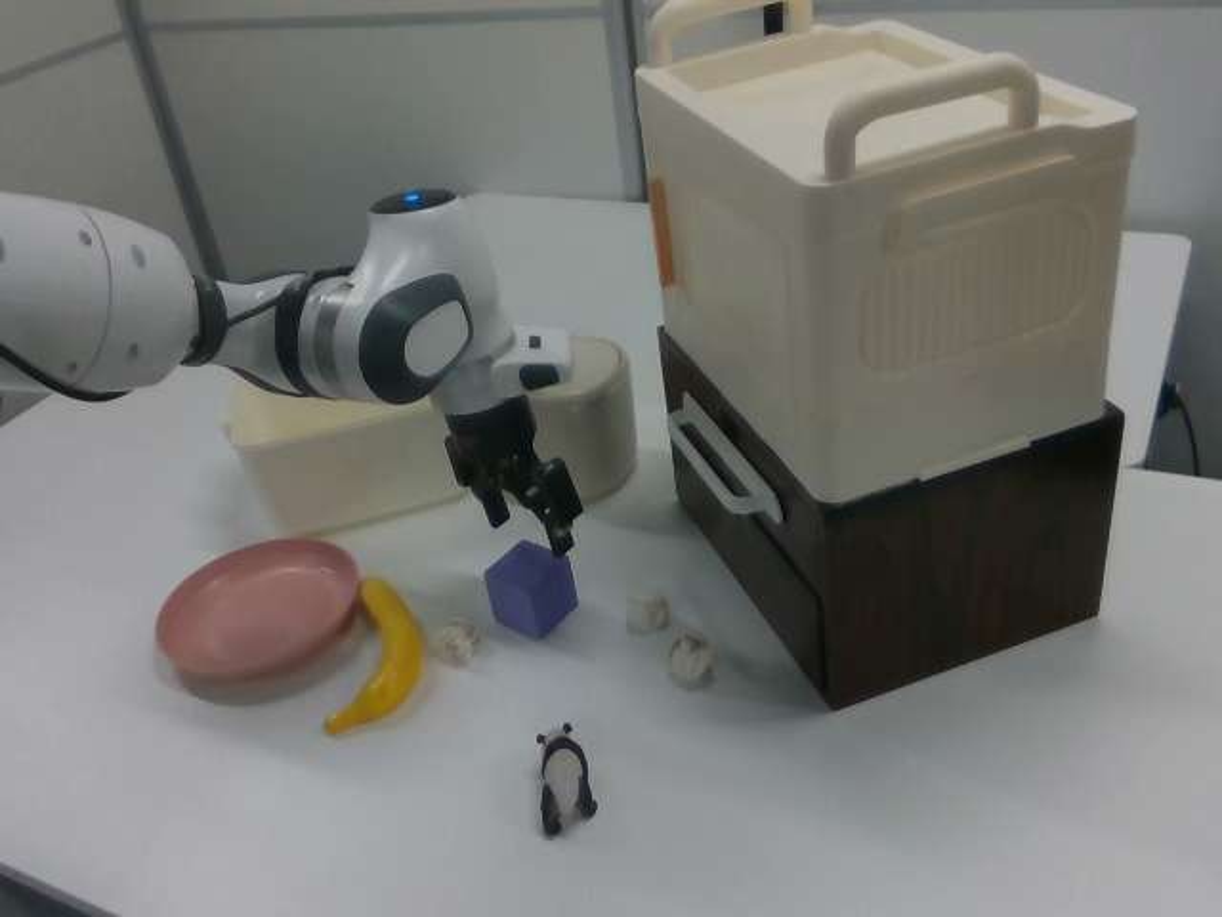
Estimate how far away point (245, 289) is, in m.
0.886
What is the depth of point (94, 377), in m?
0.659
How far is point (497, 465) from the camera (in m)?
1.036
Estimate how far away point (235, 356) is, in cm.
87.8
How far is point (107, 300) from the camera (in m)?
0.643
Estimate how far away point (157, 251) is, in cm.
67.4
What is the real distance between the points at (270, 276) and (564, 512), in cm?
31.5
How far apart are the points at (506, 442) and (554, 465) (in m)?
0.046
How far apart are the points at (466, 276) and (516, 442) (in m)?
0.161
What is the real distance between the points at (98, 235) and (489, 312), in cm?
34.8
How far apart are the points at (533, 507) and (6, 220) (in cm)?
51.5
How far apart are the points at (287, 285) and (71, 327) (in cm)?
27.7
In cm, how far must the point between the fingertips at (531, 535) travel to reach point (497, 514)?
4.5
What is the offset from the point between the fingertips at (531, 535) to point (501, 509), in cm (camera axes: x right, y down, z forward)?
-3.1, -2.4, 2.3
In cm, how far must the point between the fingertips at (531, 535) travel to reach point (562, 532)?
6.4
